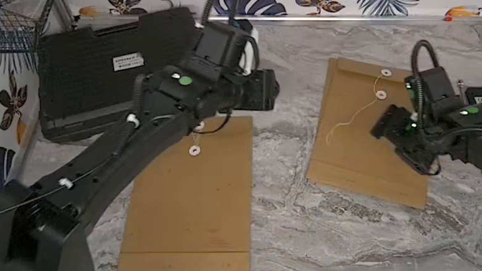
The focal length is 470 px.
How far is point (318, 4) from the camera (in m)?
1.260
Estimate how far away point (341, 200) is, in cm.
93.0
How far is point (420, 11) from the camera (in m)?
1.281
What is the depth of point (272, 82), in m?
0.754
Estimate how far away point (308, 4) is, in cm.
125.5
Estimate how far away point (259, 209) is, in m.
0.919
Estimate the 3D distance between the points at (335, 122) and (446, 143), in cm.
41.2
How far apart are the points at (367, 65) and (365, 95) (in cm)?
10.4
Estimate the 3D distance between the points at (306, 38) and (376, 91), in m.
0.240
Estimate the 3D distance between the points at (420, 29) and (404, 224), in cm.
54.4
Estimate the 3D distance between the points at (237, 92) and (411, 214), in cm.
46.3
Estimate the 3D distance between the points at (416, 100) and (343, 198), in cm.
30.0
